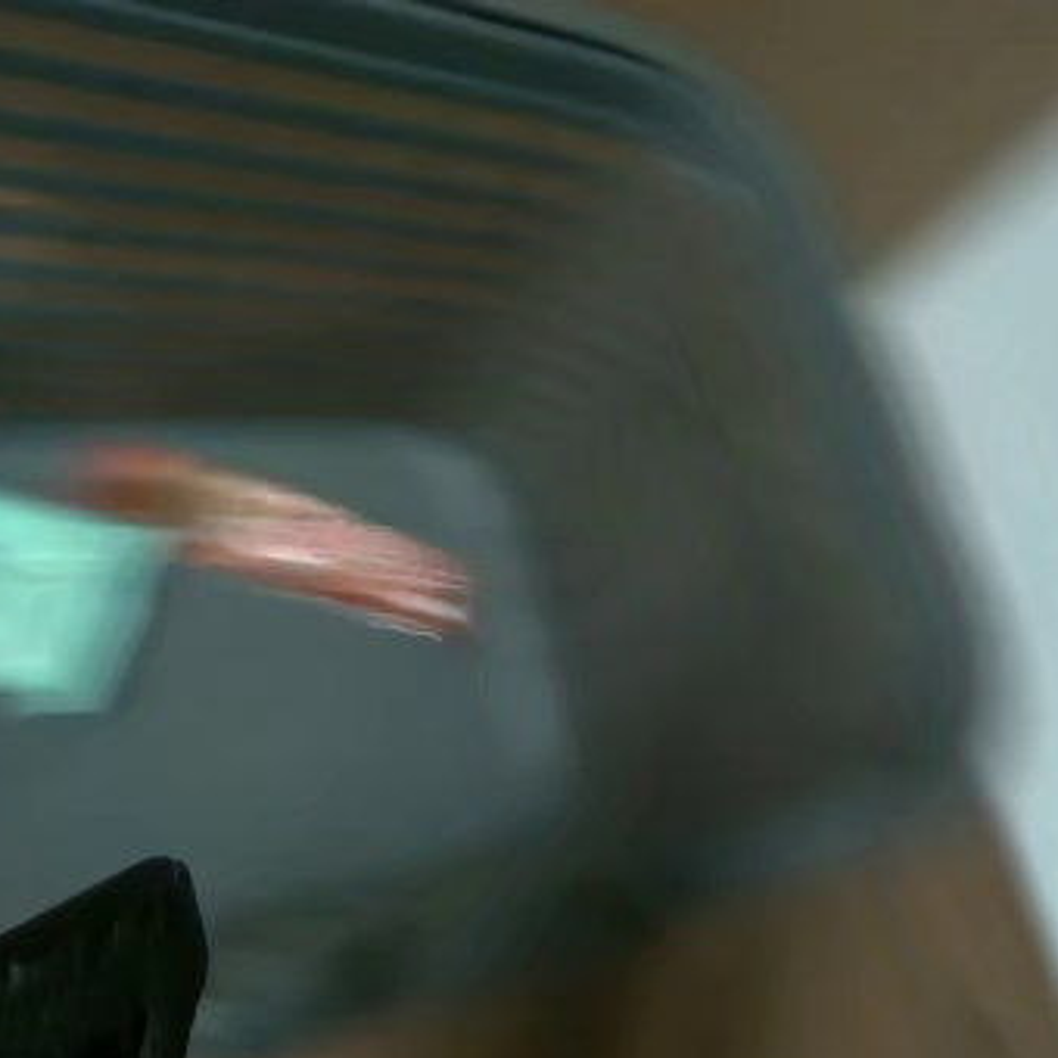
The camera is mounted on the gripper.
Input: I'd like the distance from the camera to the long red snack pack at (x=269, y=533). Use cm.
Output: In this image, the depth of the long red snack pack at (x=269, y=533) is roughly 46.7cm.
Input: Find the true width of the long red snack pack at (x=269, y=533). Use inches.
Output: Width-wise, the long red snack pack at (x=269, y=533) comes in at 1.7in.
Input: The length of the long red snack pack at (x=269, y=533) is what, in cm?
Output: The longest visible dimension of the long red snack pack at (x=269, y=533) is 18.0cm.
